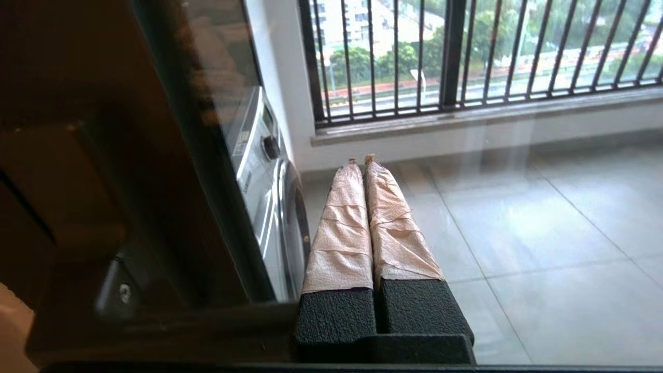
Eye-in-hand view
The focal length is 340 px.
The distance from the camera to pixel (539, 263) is 1.31 meters.
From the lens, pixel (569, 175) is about 1.66 meters away.
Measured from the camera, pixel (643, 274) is 1.23 meters away.
